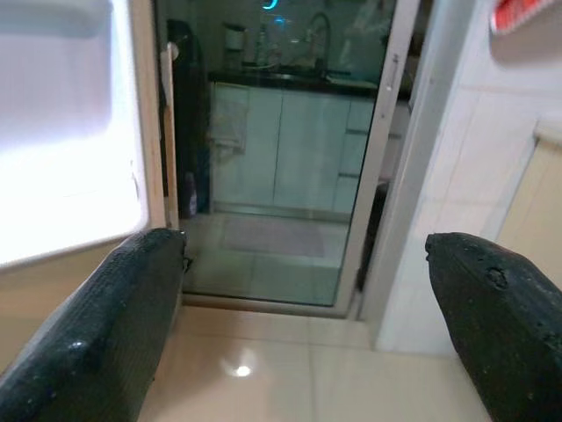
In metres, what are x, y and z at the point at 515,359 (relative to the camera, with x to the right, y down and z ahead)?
(0.043, 0.028, 0.065)

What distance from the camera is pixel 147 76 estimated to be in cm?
36.2

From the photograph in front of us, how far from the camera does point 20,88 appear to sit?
32.1cm

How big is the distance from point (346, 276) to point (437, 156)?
1.480 ft

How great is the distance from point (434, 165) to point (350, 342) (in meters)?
0.572

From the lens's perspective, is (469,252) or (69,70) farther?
(69,70)

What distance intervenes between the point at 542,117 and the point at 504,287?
3.082 feet

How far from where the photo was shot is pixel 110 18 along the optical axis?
0.300 m

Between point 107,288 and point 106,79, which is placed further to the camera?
point 106,79

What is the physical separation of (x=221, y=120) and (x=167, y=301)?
44.13 inches

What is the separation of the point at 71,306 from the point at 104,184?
34.8 centimetres

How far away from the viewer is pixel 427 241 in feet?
0.339

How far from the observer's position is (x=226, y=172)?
123.2 centimetres

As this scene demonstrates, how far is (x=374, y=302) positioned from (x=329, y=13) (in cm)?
82.3

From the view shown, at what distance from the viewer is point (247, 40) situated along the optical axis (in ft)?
3.328

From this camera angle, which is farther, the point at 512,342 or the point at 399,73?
the point at 399,73

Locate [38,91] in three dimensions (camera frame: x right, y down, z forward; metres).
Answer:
(-0.225, -0.106, 0.328)

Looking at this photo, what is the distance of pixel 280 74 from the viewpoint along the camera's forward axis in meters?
1.035

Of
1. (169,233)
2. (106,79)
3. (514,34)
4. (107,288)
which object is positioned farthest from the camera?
(514,34)

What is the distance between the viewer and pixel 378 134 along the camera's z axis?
0.933 meters

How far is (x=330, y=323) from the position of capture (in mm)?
1122

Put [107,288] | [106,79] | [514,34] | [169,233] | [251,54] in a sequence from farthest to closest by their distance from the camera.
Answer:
[251,54], [514,34], [106,79], [169,233], [107,288]

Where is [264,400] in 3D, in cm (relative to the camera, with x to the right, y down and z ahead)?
(-4.0, 48.4, 88.4)
